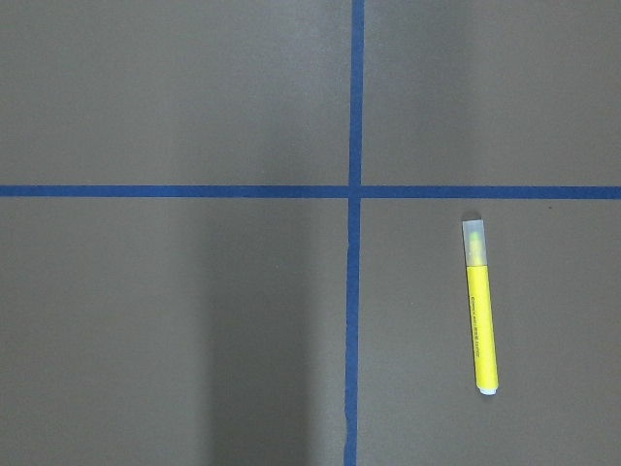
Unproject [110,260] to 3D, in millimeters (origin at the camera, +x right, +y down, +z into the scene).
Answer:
(-173, 25, 387)

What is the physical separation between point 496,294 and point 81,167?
1.199 feet

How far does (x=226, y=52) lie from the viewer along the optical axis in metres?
0.38

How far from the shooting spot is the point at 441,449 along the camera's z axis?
356 millimetres

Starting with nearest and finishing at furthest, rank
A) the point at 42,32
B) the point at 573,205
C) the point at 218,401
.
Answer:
1. the point at 573,205
2. the point at 218,401
3. the point at 42,32

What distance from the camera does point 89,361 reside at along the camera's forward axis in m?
0.39

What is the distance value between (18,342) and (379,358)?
0.32 m

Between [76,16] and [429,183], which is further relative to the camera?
[76,16]

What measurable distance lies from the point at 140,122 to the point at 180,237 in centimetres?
10.6

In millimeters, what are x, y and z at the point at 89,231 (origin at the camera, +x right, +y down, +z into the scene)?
(-192, 0, 390)

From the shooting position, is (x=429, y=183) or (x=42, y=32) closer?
(x=429, y=183)

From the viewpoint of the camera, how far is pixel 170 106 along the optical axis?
38.5 centimetres

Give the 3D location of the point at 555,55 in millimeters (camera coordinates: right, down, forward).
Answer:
(195, -140, 355)

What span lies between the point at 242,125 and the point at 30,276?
9.04 inches

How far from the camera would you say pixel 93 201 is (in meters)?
0.39

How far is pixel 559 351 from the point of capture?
349 millimetres

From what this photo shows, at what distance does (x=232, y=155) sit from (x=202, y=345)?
0.16 meters

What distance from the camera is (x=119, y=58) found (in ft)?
1.28

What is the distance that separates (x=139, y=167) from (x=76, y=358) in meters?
0.17

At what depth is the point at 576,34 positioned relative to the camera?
0.35m

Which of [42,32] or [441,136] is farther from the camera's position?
[42,32]

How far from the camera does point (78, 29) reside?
0.40 m

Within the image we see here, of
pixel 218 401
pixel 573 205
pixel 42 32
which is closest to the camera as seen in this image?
pixel 573 205
